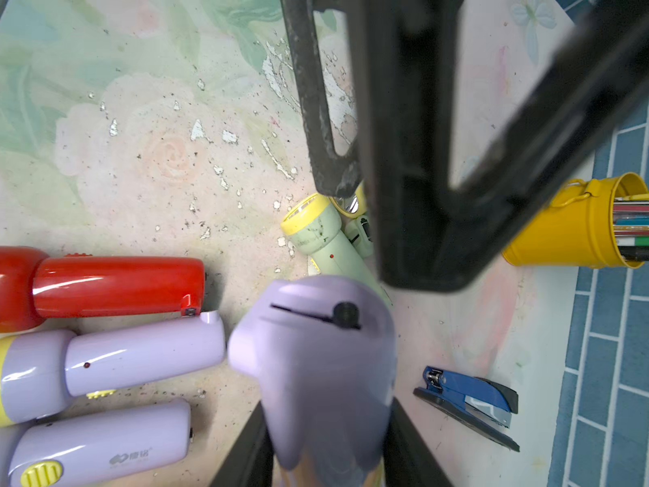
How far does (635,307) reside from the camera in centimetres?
41.0

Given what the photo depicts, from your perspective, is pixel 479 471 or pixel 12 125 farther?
pixel 479 471

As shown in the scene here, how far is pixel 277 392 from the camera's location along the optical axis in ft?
0.204

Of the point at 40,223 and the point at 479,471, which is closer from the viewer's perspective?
the point at 40,223

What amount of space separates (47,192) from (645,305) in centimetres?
70.1

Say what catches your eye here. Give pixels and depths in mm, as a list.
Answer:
- blue stapler (463, 394): 305 mm

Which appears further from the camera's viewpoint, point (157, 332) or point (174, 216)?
point (174, 216)

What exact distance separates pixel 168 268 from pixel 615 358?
60.8 cm

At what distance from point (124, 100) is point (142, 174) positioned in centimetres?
5.1

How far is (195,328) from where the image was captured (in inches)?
7.68

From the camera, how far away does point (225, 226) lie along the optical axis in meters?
0.232

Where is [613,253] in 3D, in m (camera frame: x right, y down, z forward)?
(0.290, 0.010, 0.278)

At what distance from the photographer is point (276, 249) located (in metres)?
0.249

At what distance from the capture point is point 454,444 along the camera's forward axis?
341mm

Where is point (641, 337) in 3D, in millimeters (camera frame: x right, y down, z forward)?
(457, 126, 395)

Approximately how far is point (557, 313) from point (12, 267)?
0.637 meters

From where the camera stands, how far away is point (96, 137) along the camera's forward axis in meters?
0.196

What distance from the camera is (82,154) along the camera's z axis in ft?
0.630
